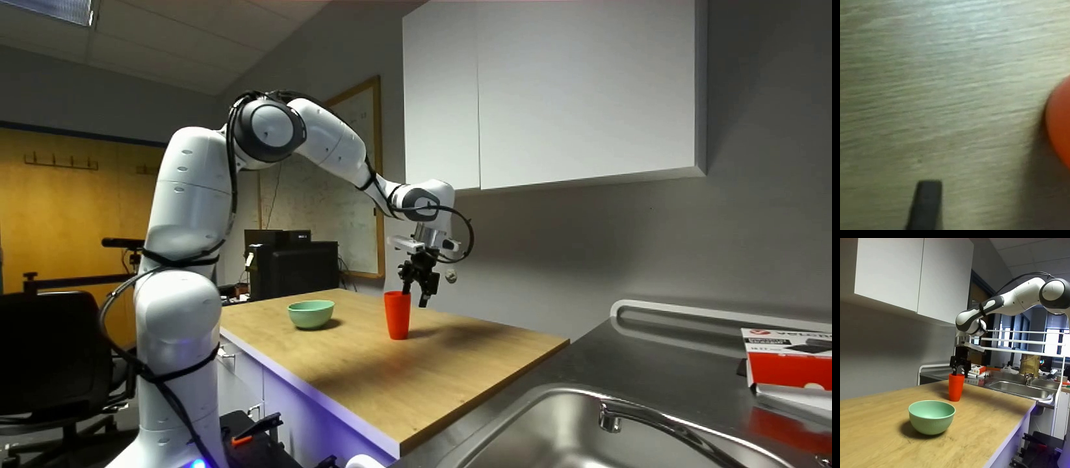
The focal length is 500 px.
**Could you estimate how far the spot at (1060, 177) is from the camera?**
The spot at (1060, 177) lies at roughly 27.5 cm from the camera.

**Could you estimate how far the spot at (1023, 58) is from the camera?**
The spot at (1023, 58) lies at roughly 26.9 cm from the camera.

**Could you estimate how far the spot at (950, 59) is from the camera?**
The spot at (950, 59) lies at roughly 26.4 cm from the camera.

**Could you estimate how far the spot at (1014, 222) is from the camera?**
The spot at (1014, 222) lies at roughly 27.4 cm from the camera.

